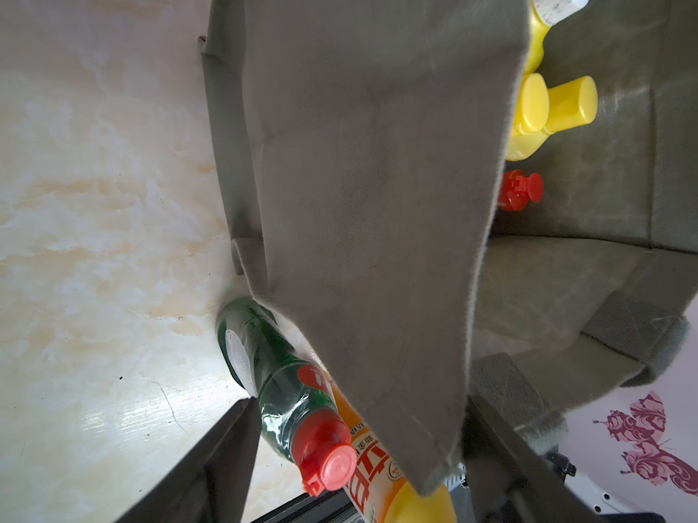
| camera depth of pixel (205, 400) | 0.30 m |
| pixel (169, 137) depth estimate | 0.26 m |
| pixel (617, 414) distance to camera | 0.63 m |
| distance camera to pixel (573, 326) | 0.18 m |
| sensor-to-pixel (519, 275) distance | 0.22 m |
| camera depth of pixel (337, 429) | 0.15 m |
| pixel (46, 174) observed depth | 0.23 m |
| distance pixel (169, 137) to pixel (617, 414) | 0.93 m |
